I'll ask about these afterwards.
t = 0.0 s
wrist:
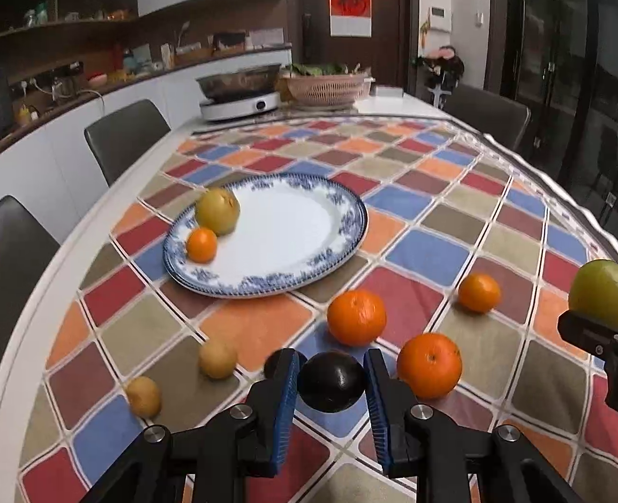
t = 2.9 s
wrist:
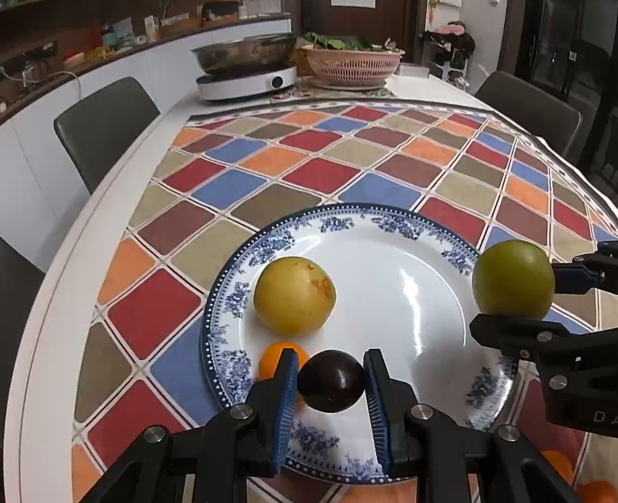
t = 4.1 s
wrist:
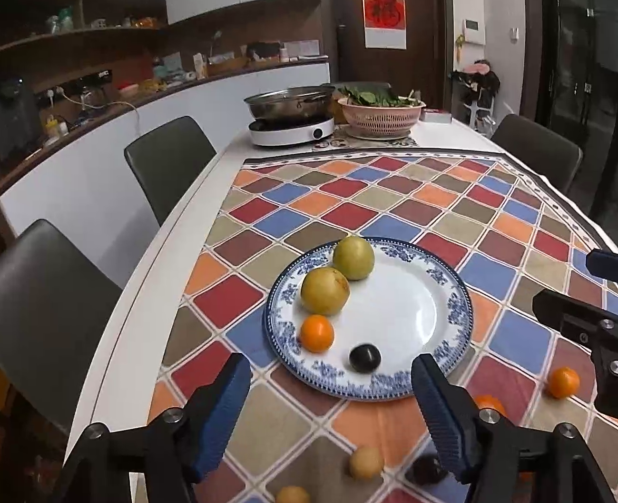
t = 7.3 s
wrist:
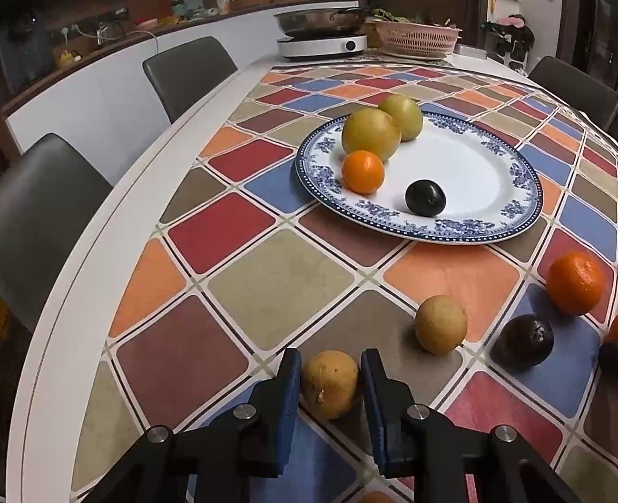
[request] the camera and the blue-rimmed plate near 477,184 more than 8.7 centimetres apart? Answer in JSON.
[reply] {"estimate": true}
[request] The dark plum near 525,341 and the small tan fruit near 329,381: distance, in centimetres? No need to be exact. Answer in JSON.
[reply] {"estimate_cm": 9}
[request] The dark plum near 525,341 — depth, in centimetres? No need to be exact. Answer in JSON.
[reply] {"estimate_cm": 10}
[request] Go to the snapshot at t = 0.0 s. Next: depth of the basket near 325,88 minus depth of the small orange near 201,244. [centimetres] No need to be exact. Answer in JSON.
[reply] {"estimate_cm": 44}
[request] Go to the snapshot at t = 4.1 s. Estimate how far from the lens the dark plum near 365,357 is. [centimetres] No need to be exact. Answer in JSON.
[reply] {"estimate_cm": 23}
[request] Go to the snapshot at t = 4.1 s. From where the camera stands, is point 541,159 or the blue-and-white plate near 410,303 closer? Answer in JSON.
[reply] {"estimate": "blue-and-white plate near 410,303"}
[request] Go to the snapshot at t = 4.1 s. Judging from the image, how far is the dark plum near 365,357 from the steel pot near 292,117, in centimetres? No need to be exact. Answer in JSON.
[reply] {"estimate_cm": 67}
